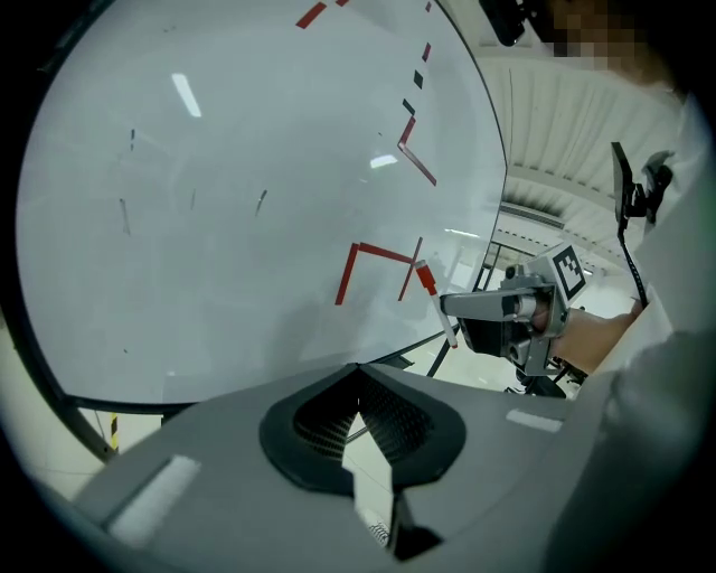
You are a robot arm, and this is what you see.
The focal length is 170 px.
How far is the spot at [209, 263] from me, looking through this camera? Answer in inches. Around 4.4 inches.
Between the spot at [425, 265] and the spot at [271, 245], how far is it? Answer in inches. Around 6.3 inches.
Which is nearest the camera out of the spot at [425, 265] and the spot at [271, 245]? The spot at [271, 245].
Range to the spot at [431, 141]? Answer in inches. Around 8.4 inches.
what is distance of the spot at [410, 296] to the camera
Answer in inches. Around 13.2 inches.
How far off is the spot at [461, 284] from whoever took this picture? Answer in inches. Around 22.5 inches.
